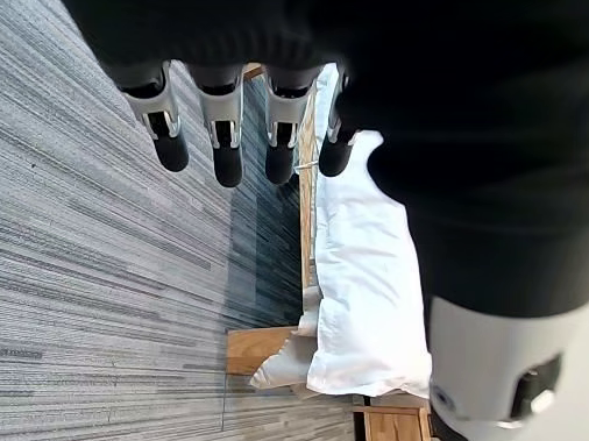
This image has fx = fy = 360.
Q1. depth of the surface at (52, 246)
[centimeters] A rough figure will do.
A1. I'd say 69 cm.

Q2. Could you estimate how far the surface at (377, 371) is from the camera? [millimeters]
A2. That's 885 mm.

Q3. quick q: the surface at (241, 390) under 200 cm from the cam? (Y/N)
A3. Y

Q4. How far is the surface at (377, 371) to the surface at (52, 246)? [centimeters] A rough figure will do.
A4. Approximately 78 cm.

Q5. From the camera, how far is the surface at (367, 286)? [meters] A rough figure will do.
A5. The camera is 1.01 m from the surface at (367, 286).

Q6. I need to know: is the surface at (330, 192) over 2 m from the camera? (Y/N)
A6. N

